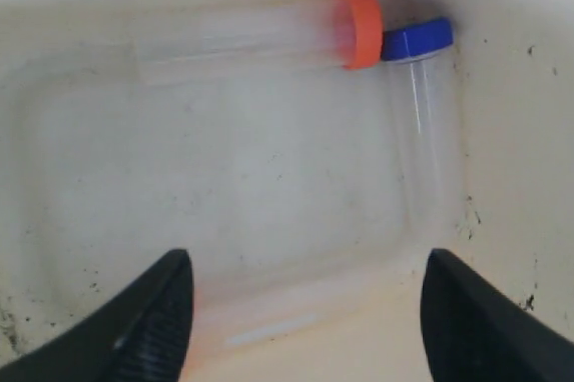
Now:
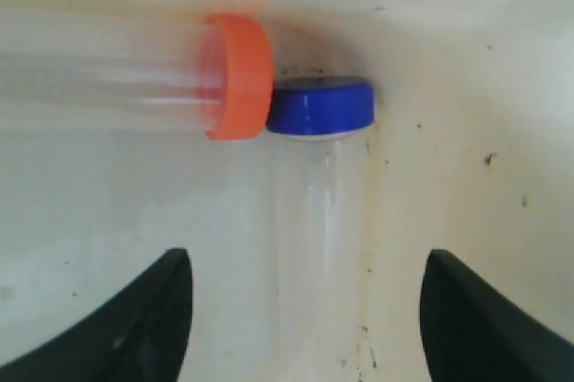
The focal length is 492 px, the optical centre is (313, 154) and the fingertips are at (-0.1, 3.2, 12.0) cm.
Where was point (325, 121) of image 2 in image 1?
[418, 46]
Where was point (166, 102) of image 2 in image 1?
[317, 50]
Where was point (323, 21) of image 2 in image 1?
out of view
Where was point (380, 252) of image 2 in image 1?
[472, 141]
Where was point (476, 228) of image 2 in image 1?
[531, 101]
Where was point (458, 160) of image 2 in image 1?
[514, 57]
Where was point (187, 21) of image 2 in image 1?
out of view
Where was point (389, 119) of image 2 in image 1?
[465, 42]
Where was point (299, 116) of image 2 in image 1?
[401, 47]
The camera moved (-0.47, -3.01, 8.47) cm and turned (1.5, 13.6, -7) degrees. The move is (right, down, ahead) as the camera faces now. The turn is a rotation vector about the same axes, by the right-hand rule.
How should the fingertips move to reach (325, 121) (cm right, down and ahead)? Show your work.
Match in image 1: (418, 46)
Lens distortion: small
Corrected for the turn = (418, 46) rotated by (-1.5, -13.6, 7) degrees = (311, 68)
Parallax in y = 68 - 121 = -53 px
Pixels from centre = 68 - 154 = -86 px
Depth = (focal length * move down - pixels from centre * move ahead) / parallax = (492 * (-3.01) - (-86) * 8.47) / (-53) = (-1480.92 - (-728.42)) / (-53) = -752.5 / (-53) = 14.2 cm
Right of the camera = (x - centre x) * depth / focal length = (325 - 313) * 14.2 / 492 = 0.3 cm
Down from the camera = (y - centre y) * depth / focal length = (121 - 154) * 14.2 / 492 = -1.0 cm
Offset = (right, down, depth) - fingertips = (0.3, -1.0, 14.2) - (-0.1, 3.2, 12.0) = (0.4, -4.2, 2.2) cm
If I closed now, would that point be between the fingertips? no
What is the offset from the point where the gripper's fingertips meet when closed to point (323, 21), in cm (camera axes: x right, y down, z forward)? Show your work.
Match in image 1: out of view, so can't triangulate
Depth ≈ 15.3 cm
Right of the camera = (x - centre x) * depth / focal length = (323 - 313) * 15.3 / 492 = 0.3 cm
Down from the camera = (y - centre y) * depth / focal length = (21 - 154) * 15.3 / 492 = -4.1 cm
Offset = (right, down, depth) - fingertips = (0.3, -4.1, 15.3) - (-0.1, 3.2, 12.0) = (0.4, -7.3, 3.3) cm
If I closed now, would that point be between the fingertips? no
